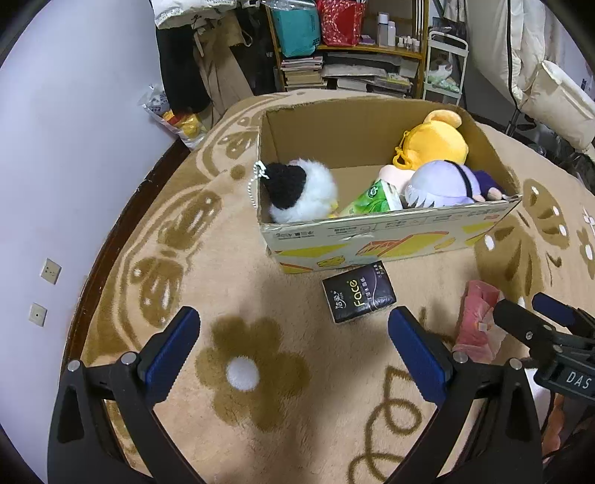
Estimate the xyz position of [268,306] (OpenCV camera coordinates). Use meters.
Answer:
(-0.027, 0.066, 0.233)

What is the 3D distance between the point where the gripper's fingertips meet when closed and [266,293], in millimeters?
114

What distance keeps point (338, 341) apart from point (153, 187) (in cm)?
121.3

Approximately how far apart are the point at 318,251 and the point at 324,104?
0.498 feet

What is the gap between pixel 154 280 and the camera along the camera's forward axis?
10.61 inches

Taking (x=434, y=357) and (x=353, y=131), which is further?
(x=353, y=131)

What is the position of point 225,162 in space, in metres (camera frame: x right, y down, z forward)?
(-0.119, -0.139, 0.369)

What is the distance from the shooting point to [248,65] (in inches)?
33.71

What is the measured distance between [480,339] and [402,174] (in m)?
0.198

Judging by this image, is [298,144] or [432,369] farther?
[298,144]

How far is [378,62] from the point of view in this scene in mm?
786

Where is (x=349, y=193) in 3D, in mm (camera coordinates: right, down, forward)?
(70, -63, 280)

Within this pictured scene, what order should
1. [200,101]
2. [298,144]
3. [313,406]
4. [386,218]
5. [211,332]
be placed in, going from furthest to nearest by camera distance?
[200,101] → [298,144] → [211,332] → [313,406] → [386,218]

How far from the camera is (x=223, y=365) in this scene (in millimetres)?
201

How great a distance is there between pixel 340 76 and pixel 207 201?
3.219ft

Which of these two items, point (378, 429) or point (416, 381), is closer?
point (416, 381)

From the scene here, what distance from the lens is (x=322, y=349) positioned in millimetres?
204

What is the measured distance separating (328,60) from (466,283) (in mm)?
1103

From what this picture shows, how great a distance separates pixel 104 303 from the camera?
0.264 m

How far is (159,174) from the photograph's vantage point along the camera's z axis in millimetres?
1053

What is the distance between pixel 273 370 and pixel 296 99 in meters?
0.522

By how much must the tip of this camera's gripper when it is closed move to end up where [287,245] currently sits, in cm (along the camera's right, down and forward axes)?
(-0.5, -3.3, 4.4)

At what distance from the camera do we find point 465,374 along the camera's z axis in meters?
0.051

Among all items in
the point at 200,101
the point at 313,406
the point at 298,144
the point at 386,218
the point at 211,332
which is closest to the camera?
the point at 386,218

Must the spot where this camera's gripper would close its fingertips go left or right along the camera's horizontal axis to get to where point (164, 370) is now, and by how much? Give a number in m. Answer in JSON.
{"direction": "left", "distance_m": 0.047}

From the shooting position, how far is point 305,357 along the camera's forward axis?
0.202 metres

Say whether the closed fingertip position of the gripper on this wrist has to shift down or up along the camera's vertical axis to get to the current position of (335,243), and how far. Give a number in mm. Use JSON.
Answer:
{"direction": "up", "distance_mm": 34}
